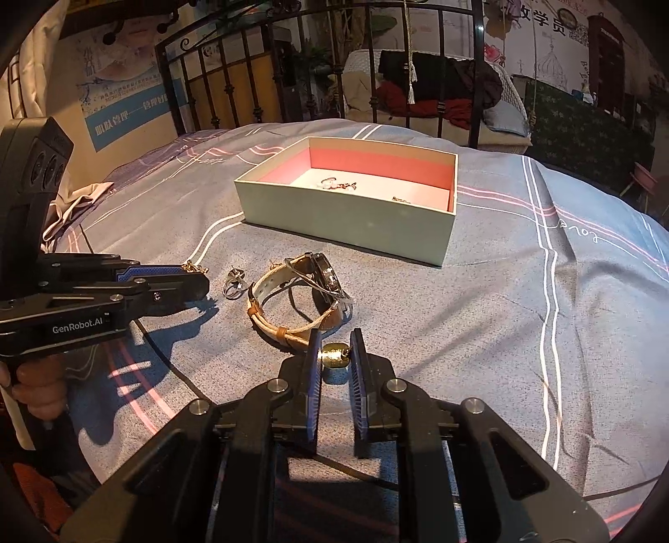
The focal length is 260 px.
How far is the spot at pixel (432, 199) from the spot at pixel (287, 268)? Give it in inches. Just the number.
7.3

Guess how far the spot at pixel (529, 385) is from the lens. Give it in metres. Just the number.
0.106

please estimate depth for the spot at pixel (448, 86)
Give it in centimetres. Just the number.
105.9

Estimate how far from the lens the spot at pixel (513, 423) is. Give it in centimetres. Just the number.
9.1

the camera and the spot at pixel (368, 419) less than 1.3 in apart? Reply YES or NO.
NO

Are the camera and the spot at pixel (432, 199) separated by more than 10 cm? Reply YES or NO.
YES

